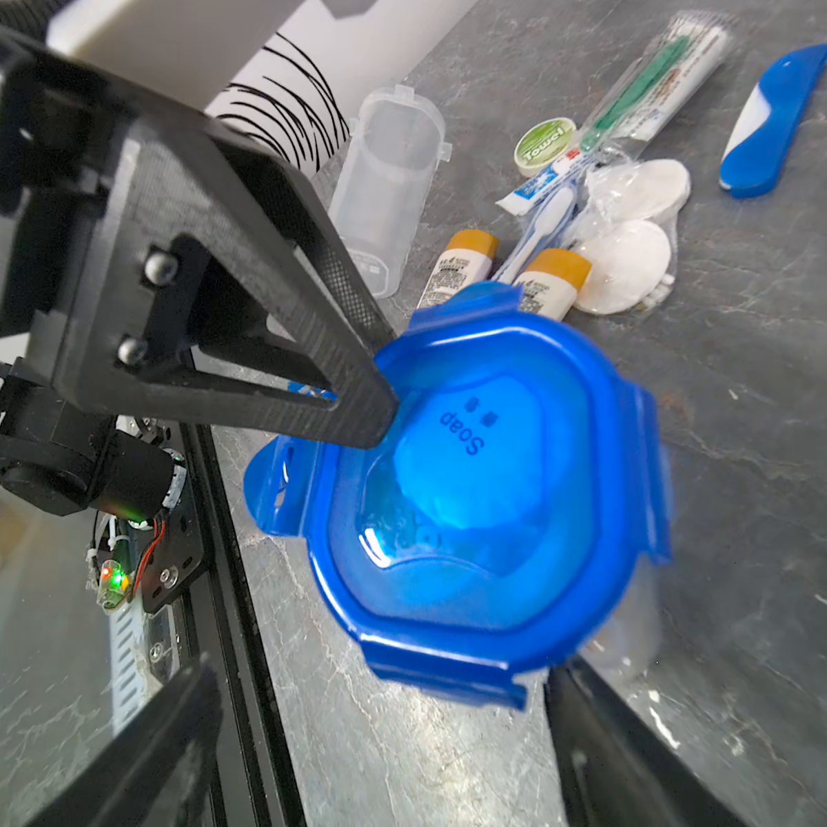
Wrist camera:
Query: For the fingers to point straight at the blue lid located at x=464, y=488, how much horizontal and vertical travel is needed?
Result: The horizontal and vertical correction to target the blue lid located at x=464, y=488 is 18 millimetres right and 25 millimetres up.
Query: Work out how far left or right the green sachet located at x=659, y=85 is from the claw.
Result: Relative to the jaws, the side-to-side position of the green sachet located at x=659, y=85 is 172 millimetres right.
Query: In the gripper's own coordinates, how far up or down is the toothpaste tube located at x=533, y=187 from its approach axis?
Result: The up/down move of the end effector in its own frame that lines it up with the toothpaste tube located at x=533, y=187 is 75 millimetres up.
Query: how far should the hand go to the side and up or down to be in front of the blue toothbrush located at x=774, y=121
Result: The planar move that aligns the end effector with the blue toothbrush located at x=774, y=121 is 217 millimetres right and 108 millimetres up.
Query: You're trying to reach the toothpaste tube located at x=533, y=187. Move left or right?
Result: The lateral correction needed for the toothpaste tube located at x=533, y=187 is to the right.
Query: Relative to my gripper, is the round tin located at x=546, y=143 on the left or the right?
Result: The lateral correction needed for the round tin located at x=546, y=143 is to the right.
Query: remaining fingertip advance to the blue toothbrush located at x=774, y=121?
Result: For the fingertips to be even with the blue toothbrush located at x=774, y=121, the arm must advance 238 millimetres.
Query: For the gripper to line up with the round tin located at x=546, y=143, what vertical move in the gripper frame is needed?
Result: Viewed through the wrist-mounted camera, the round tin located at x=546, y=143 is displaced vertically from the gripper's boresight by 102 millimetres up.
